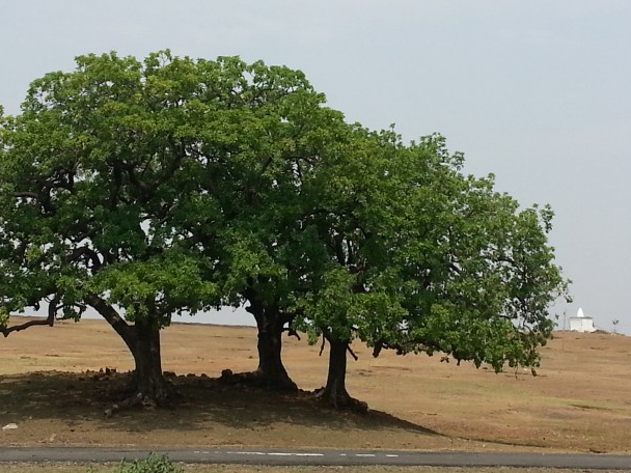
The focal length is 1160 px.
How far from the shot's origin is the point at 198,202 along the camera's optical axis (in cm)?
3153

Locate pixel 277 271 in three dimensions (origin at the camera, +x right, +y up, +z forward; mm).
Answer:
(-985, -900, 30254)

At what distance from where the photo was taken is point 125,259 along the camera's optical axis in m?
31.8

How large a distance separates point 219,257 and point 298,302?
250 cm

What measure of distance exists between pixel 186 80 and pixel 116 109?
2.30 metres

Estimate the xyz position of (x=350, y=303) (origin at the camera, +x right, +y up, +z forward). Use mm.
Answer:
(911, -1752, 30608)

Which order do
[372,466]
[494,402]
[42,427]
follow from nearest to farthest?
[372,466], [42,427], [494,402]

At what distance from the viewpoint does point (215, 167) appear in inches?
1291

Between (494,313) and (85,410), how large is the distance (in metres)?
11.8

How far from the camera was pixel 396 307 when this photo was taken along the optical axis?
101 feet

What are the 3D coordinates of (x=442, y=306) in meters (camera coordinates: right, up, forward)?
(3.46, -1.90, 31.83)

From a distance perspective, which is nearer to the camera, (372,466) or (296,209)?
(372,466)

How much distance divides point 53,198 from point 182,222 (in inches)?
164

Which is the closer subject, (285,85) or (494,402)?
(285,85)

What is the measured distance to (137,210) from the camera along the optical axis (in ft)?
106

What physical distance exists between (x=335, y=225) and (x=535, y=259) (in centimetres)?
589

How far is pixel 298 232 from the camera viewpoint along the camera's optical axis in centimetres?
3252

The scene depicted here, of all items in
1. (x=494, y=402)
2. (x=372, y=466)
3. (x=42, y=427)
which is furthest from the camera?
(x=494, y=402)

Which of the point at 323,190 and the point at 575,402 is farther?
the point at 575,402

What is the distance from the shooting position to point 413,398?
159ft

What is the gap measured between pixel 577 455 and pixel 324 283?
25.8 feet

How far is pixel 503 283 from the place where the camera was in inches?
1326

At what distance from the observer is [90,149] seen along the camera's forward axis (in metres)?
30.9
